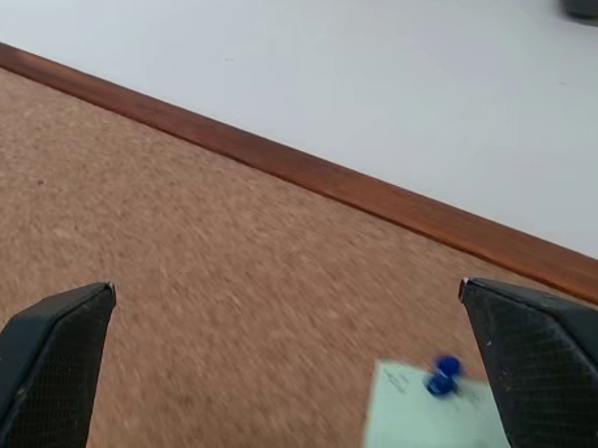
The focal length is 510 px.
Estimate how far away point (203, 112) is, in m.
0.25
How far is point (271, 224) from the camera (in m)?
0.19
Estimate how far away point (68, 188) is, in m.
0.21
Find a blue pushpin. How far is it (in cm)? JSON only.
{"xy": [439, 378], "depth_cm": 13.9}
